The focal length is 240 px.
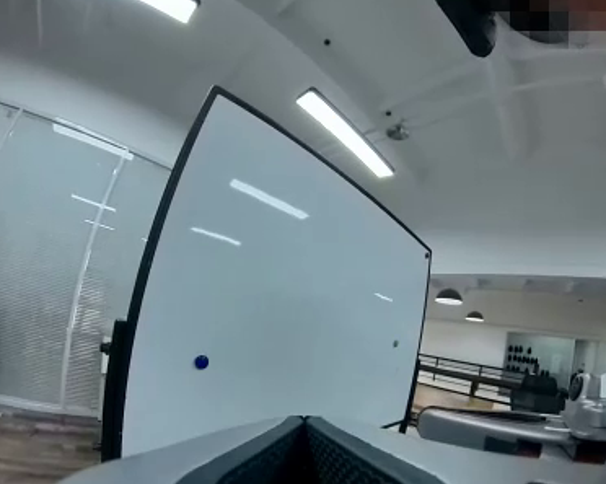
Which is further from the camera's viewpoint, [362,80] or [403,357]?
[362,80]

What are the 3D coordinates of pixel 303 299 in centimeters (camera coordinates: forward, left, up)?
(62.9, -0.2, -14.8)

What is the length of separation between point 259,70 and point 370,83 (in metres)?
1.037

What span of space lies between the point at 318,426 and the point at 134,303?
17.42 inches

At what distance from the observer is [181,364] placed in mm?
419

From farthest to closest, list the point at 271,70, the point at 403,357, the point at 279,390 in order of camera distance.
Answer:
the point at 271,70 → the point at 403,357 → the point at 279,390

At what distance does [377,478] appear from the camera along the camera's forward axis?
48mm

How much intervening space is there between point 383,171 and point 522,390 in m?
2.435

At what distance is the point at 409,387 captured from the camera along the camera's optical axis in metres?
0.922

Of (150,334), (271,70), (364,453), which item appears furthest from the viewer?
(271,70)

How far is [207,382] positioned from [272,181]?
0.487 m

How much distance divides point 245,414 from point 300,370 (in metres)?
0.185

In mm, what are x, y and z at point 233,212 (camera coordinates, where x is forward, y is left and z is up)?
(540, 151, 67)

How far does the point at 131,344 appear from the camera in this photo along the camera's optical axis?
1.208 feet

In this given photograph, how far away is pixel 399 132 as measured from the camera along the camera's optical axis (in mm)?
1850

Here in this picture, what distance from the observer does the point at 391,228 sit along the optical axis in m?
0.935

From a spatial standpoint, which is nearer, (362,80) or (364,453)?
(364,453)

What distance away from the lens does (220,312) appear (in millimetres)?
489

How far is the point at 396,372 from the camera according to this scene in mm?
864

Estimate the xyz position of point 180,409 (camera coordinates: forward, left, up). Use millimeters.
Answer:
(393, 257, -327)

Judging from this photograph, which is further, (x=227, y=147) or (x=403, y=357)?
(x=403, y=357)

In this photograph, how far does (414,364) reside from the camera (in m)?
0.958

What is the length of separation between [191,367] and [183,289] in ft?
0.526
